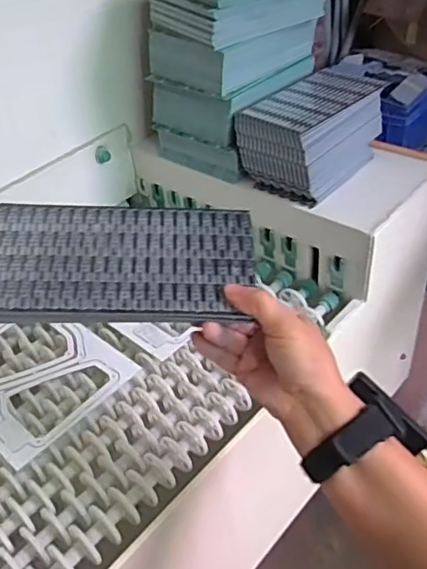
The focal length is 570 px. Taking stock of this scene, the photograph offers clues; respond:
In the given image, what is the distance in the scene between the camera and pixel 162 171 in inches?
34.26

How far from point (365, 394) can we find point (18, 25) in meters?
0.56

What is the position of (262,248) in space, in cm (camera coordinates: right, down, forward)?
(6.6, -5.0, 79.3)

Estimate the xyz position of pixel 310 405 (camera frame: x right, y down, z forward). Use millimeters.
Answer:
(68, 86, 419)

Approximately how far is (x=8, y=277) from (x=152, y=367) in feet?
0.87

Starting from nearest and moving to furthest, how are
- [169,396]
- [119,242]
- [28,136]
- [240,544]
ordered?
1. [119,242]
2. [169,396]
3. [28,136]
4. [240,544]

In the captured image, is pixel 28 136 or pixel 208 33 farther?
pixel 28 136

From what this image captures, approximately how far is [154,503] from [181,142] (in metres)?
0.47

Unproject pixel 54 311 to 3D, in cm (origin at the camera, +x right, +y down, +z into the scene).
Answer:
(-12.1, 2.0, 43.0)

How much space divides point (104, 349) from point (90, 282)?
9.85 inches

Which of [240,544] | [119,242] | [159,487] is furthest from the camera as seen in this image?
[240,544]

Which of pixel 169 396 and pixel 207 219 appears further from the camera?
pixel 169 396

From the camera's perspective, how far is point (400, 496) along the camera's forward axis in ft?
1.30

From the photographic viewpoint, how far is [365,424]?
41.3cm

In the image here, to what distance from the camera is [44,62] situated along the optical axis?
69.8 centimetres

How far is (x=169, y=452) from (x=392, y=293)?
1.467ft

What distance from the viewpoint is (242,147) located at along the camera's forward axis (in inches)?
28.39

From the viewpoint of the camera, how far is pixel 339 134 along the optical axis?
69.7cm

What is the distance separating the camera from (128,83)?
0.83 m

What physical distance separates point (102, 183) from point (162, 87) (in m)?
0.17

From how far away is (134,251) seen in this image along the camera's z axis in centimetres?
46.6

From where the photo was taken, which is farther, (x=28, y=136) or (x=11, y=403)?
(x=28, y=136)

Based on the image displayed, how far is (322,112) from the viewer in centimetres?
67.6
